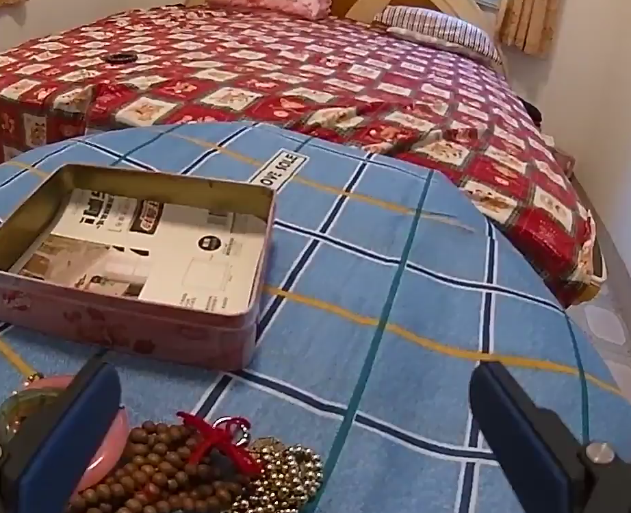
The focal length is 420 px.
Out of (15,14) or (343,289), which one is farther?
(15,14)

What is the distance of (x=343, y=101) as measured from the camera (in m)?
0.689

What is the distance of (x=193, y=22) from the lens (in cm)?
140.8

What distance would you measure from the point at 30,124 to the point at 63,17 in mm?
1944

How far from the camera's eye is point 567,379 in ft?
0.818

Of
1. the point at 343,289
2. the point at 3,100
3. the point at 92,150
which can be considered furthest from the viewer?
the point at 3,100

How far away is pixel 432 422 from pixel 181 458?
0.146 m

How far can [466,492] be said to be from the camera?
0.194 m

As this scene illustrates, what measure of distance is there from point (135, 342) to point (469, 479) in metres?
0.213

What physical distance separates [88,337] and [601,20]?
266.2 centimetres

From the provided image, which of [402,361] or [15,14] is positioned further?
[15,14]

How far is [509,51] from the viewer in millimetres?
1976

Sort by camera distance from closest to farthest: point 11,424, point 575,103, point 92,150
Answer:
point 11,424, point 92,150, point 575,103

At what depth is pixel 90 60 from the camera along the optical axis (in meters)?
0.814

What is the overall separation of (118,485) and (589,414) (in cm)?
28.2

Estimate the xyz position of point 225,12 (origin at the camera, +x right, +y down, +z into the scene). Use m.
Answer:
(-0.419, -1.168, 1.737)

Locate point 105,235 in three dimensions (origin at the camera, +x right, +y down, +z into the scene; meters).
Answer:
(-0.179, -0.017, 0.327)

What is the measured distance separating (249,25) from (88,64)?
0.832 meters

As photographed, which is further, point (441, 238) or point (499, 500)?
point (441, 238)

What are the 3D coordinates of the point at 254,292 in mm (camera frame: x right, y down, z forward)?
(-35, 21, 240)

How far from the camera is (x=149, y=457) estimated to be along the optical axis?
17.6cm

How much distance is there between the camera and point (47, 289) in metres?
0.216

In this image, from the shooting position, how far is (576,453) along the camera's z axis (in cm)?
6.5
